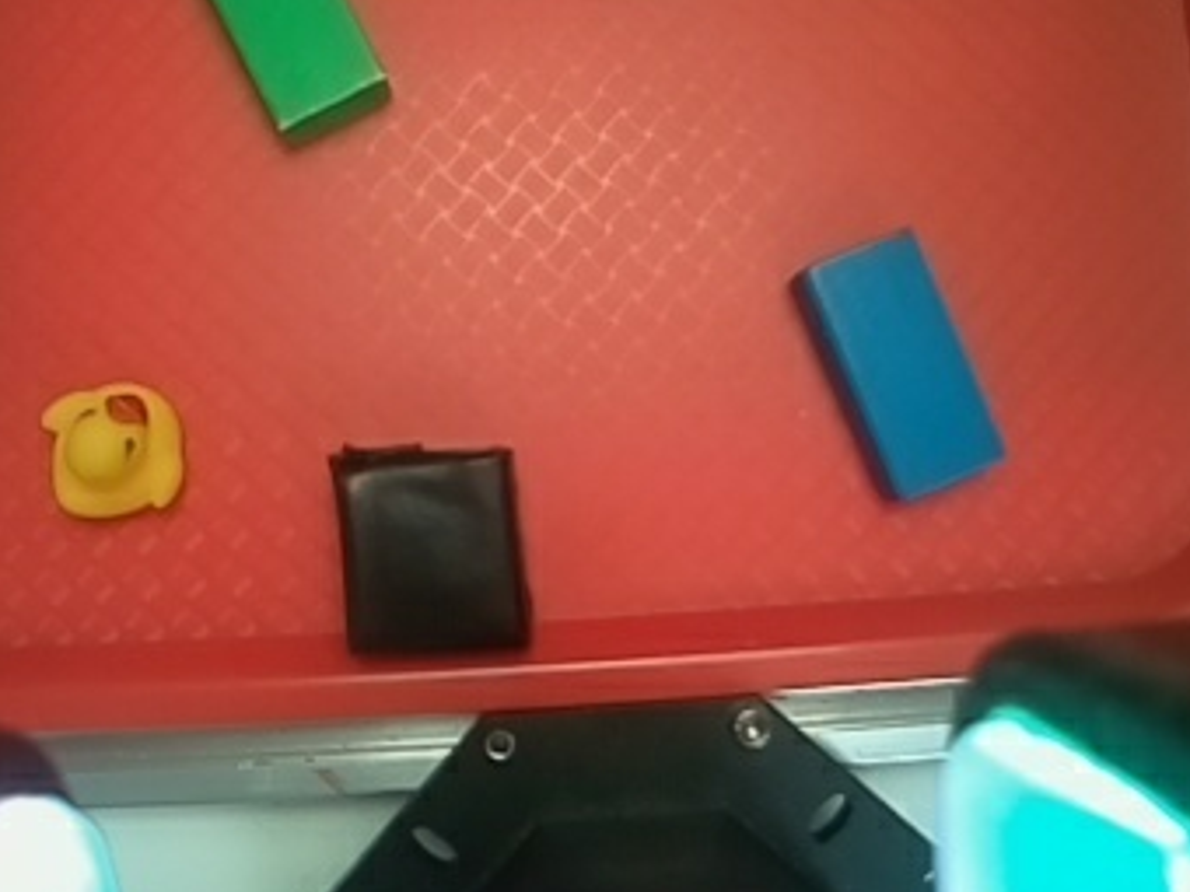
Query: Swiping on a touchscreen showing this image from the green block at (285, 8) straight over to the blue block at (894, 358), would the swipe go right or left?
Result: right
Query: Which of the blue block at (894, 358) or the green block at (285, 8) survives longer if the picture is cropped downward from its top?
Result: the blue block
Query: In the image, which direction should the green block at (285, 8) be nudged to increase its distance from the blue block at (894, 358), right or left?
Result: left
